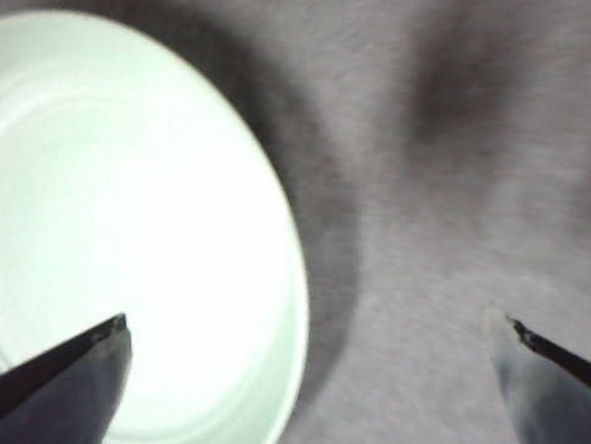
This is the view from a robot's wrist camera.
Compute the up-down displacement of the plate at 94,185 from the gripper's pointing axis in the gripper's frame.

The plate at 94,185 is 0.3 inches up.

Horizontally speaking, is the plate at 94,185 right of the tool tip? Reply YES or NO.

NO

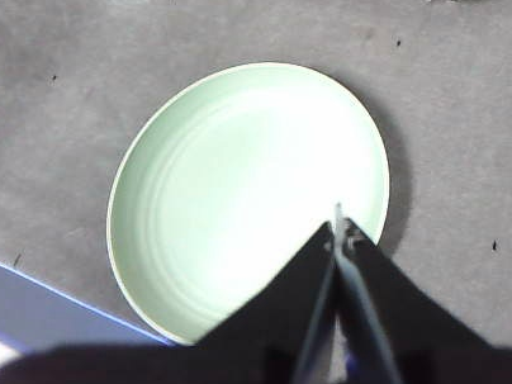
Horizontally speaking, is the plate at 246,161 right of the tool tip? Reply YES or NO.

NO

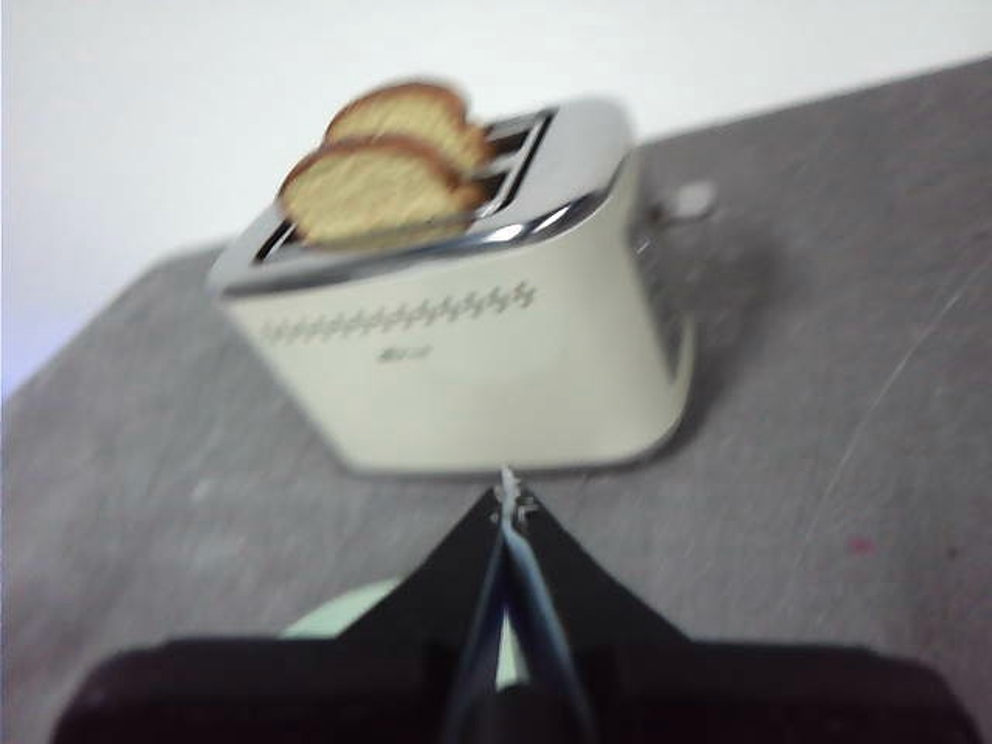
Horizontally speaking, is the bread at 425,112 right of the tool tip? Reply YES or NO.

NO

